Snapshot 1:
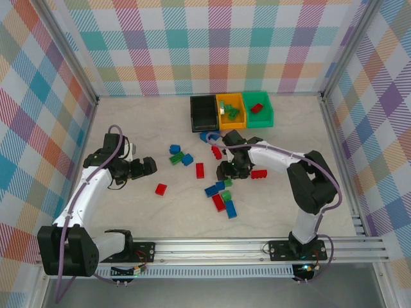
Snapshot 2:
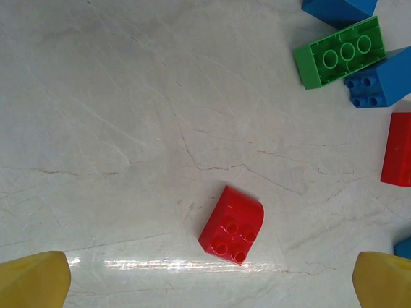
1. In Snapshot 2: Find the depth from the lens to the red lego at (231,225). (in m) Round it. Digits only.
0.19
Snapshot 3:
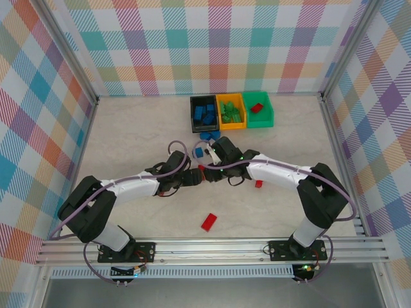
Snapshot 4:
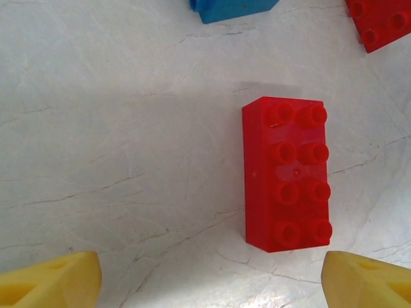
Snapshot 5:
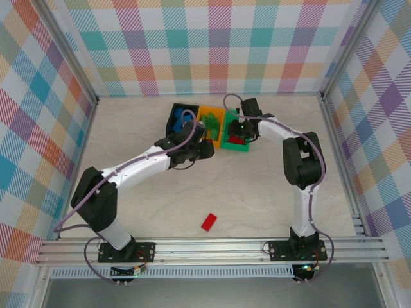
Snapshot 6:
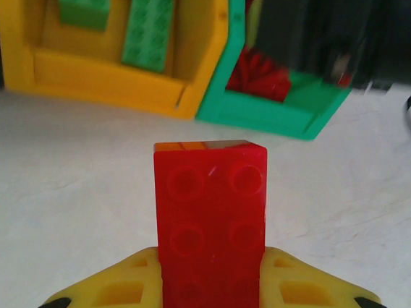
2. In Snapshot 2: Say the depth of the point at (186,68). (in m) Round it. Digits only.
0.19
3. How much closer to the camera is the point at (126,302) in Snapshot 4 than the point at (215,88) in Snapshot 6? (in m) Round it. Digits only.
0.09
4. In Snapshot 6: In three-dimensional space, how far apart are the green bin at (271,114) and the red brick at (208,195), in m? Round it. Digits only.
0.18
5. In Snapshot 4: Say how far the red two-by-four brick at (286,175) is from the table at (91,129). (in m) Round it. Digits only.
0.08
